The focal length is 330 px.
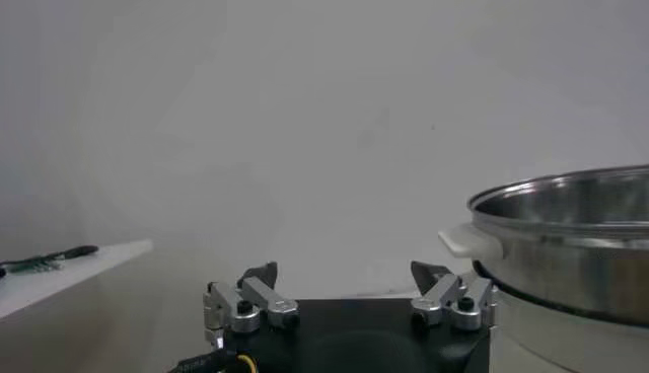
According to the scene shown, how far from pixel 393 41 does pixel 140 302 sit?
2.559ft

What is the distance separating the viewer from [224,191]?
701 millimetres

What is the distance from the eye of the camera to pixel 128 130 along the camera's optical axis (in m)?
0.70

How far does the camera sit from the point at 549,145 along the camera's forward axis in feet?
2.13

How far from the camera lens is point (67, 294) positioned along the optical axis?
760 mm

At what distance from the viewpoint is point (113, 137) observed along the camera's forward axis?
70.8 cm

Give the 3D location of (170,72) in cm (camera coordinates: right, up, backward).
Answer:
(-32.5, 24.2, -68.5)

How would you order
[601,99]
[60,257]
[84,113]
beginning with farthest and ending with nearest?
[84,113] → [601,99] → [60,257]

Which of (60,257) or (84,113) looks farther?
(84,113)

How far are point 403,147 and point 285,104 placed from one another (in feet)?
0.83

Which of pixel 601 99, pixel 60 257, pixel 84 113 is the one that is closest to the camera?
pixel 60 257

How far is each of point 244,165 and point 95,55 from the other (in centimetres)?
39.2

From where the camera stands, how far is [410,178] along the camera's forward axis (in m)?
0.67

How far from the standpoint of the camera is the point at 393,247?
0.69m

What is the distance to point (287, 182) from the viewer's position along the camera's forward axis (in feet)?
2.27

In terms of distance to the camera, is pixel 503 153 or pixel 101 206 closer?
pixel 503 153

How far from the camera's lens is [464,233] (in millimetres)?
352

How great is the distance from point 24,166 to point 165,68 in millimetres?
394

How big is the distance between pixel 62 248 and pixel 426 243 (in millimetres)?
803

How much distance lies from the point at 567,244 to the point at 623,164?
564 mm

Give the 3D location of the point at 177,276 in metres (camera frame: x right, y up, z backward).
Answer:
(-0.329, -0.190, -0.729)

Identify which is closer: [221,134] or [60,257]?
[60,257]

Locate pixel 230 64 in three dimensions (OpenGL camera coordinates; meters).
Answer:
(-0.197, 0.255, -0.675)
